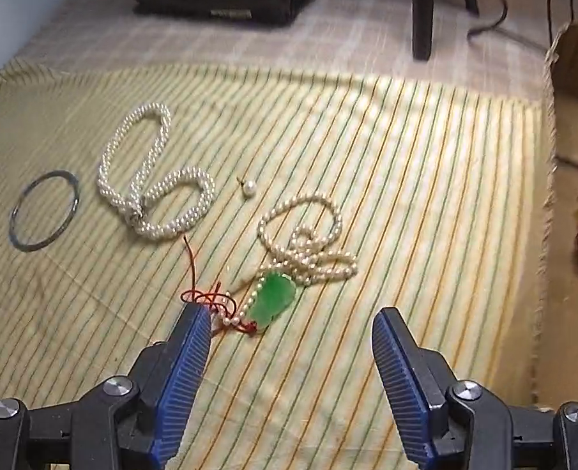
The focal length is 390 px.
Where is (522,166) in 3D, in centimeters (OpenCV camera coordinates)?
(14.9, -4.2, 21.6)

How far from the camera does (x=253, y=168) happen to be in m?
0.246

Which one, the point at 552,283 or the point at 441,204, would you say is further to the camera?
the point at 441,204

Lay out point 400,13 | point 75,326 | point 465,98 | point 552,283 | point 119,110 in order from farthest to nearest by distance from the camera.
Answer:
point 400,13 → point 119,110 → point 465,98 → point 75,326 → point 552,283

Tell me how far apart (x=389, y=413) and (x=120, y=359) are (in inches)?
5.61

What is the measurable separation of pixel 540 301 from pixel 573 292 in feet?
0.269

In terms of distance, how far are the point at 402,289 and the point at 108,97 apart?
296mm

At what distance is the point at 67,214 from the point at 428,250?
243mm

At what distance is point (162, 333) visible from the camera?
0.655 feet

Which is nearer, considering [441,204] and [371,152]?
[441,204]

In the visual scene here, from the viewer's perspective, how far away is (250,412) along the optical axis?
0.173 metres

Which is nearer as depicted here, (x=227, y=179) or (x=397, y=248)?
(x=397, y=248)

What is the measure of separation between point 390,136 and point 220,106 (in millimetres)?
129

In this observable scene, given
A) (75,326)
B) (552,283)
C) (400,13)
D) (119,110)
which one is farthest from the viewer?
(400,13)

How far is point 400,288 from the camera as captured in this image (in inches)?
7.58

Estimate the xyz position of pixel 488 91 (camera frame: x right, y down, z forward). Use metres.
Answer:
(0.152, -0.106, 0.255)

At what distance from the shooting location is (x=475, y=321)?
176 millimetres

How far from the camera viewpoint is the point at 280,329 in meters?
0.192

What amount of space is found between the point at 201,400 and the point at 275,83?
227mm

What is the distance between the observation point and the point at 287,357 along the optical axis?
0.185m

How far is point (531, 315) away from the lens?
0.119 m

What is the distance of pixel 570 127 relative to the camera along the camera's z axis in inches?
8.50

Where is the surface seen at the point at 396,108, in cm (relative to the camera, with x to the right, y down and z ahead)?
(7.4, -8.6, 25.2)
